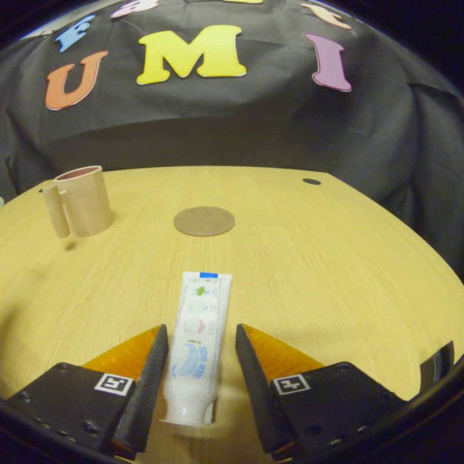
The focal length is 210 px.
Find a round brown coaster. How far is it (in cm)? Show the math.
Location: (202, 221)
Opposite edges: (174, 221), (234, 221)
Apparent size = 234 - 174 = 60 px
Physical size ≈ 9.7 cm
Depth = focal length * physical size / apparent size = 210 * 9.7 / 60 = 33.9 cm
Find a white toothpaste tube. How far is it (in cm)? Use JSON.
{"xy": [191, 379], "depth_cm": 11.0}
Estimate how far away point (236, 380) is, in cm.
11.9
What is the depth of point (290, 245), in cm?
26.9
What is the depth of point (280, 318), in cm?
16.9
